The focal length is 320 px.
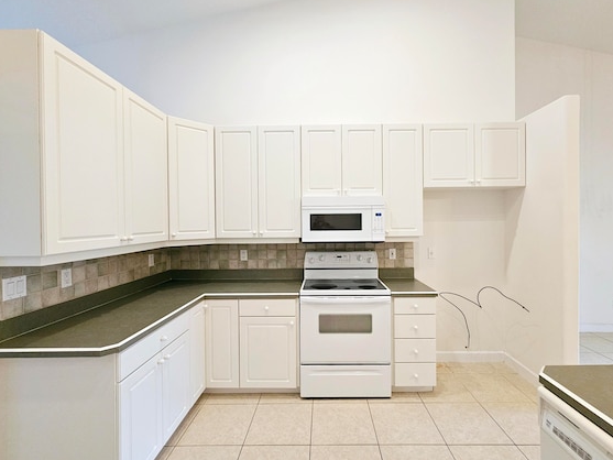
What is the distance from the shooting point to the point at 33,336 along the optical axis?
178 centimetres

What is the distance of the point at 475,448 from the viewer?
2.04 m

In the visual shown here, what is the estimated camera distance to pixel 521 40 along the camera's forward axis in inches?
151

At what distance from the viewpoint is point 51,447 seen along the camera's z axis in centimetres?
160

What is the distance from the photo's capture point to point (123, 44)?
3.24m

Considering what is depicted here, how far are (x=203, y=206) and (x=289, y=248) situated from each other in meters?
0.94

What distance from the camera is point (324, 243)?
10.6ft

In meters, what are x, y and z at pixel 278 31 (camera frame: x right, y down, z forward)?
(-0.27, -2.02, 3.18)

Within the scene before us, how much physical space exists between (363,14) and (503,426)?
12.5 ft

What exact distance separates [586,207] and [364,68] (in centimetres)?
339

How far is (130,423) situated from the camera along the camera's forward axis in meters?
1.70

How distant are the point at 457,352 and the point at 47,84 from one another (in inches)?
151

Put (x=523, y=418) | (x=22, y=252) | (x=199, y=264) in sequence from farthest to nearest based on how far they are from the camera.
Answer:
(x=199, y=264)
(x=523, y=418)
(x=22, y=252)

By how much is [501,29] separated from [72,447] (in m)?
4.57

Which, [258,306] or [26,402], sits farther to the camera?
[258,306]

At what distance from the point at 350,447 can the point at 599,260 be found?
404cm

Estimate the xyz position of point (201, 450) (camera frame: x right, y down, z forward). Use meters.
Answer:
(-0.68, 1.44, 2.13)

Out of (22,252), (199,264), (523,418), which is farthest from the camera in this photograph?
(199,264)

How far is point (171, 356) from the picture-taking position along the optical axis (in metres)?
2.15

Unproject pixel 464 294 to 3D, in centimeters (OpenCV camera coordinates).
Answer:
(167, 67, 324)

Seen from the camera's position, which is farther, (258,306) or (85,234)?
(258,306)

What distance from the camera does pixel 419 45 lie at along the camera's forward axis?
311cm

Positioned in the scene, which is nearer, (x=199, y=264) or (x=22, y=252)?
(x=22, y=252)
